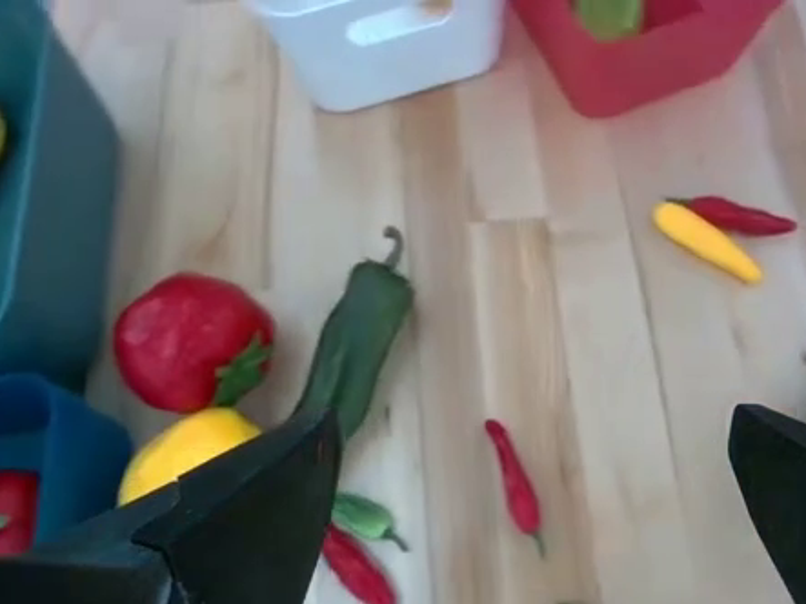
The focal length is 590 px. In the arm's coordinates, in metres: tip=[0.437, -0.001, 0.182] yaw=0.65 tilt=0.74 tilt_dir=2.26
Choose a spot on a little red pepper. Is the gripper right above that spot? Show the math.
Little red pepper: at (515, 481)
Going straight down, the gripper lands at: (519, 520)
Gap right in the image ≈ -0.001 m
Gap up in the image ≈ 0.018 m
Image right, in the arm's axes = (cos(yaw), sin(yaw)) = (cos(0.65), sin(0.65)) = (0.796, 0.605)
Image up, in the arm's axes = (-sin(yaw), cos(yaw)) = (-0.605, 0.796)
Move = gap right × image right + gap up × image up = -0.001 × (0.796, 0.605) + 0.018 × (-0.605, 0.796) = (-0.012, 0.014) m
New position = tip + move = (0.437, -0.001) + (-0.012, 0.014) = (0.425, 0.013) m
Distance to move = √((-0.012)² + 0.014²) = 0.018 m
Lined up (within 0.02 m)? 0.018 < 0.02, so yes
